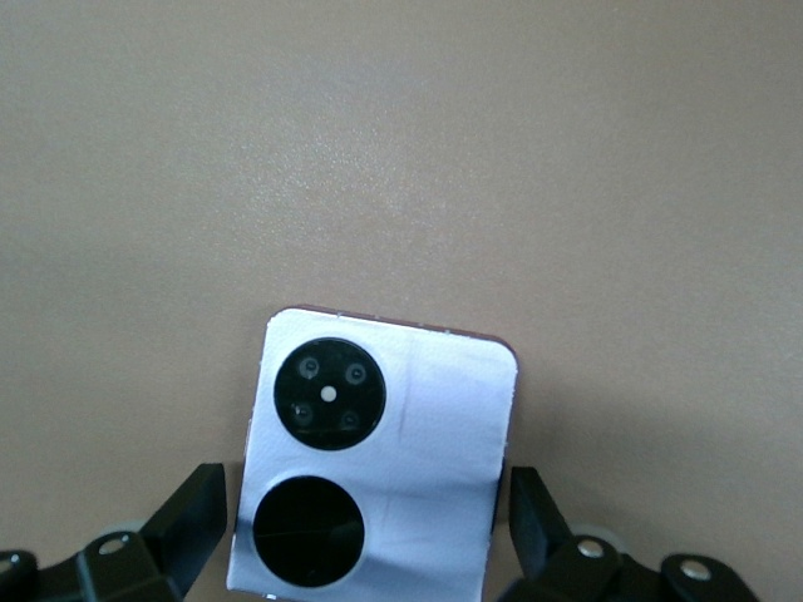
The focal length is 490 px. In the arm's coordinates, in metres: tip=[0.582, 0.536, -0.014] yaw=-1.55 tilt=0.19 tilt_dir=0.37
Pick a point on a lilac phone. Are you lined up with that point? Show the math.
Lilac phone: at (402, 414)
Where the gripper would land: (372, 479)
Gap right in the image ≈ 0.012 m
Gap up in the image ≈ 0.026 m
Image right, in the arm's axes = (cos(yaw), sin(yaw)) = (cos(-1.55), sin(-1.55)) = (0.021, -1.000)
Image up, in the arm's axes = (-sin(yaw), cos(yaw)) = (1.000, 0.021)
Move = gap right * image right + gap up * image up = 0.012 * (0.021, -1.000) + 0.026 * (1.000, 0.021) = (0.026, -0.011) m
Target = tip + move = (0.582, 0.536) + (0.026, -0.011) = (0.608, 0.525) m
Length of the move = sqrt(0.026^2 + (-0.011)^2) = 0.028 m
Lined up (within 0.02 m)? 0.028 >= 0.02, so no
